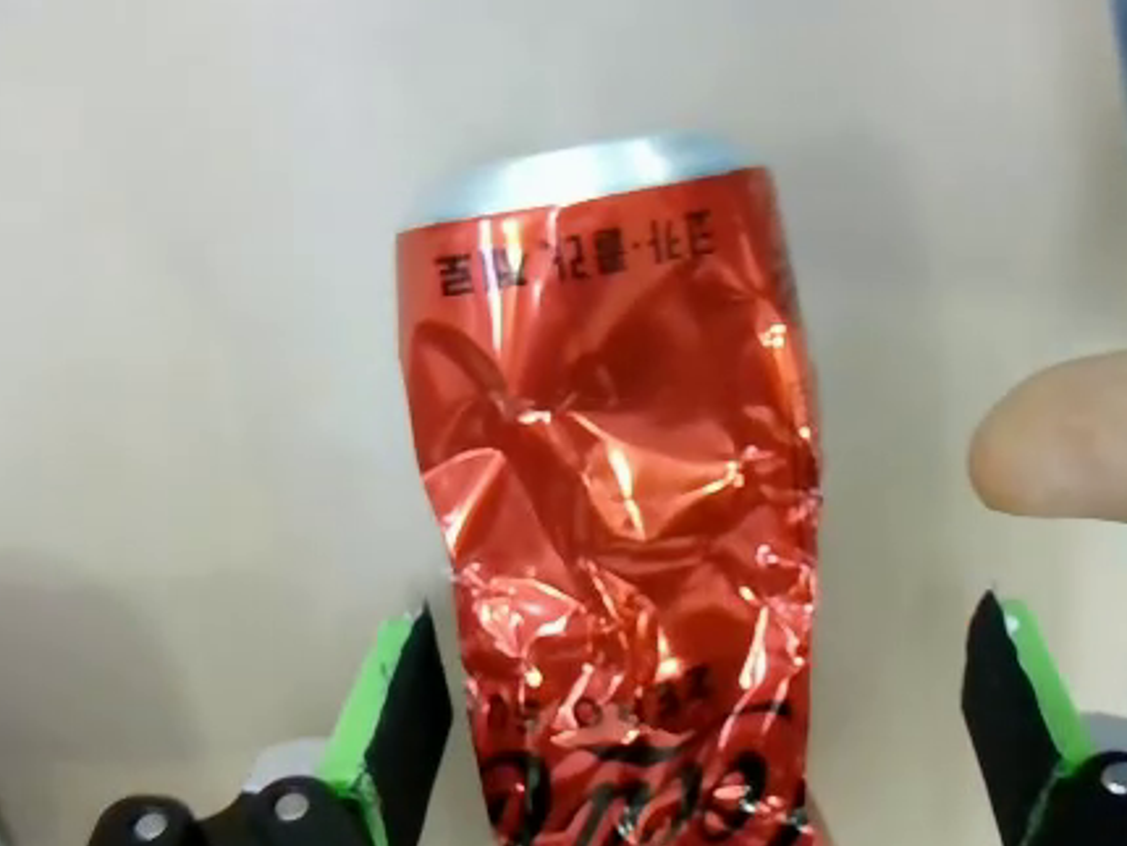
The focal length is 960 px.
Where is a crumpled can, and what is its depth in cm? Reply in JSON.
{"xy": [614, 519], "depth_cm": 11.1}
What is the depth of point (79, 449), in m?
0.15
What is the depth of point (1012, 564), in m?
0.17
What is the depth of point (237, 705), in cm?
15.5
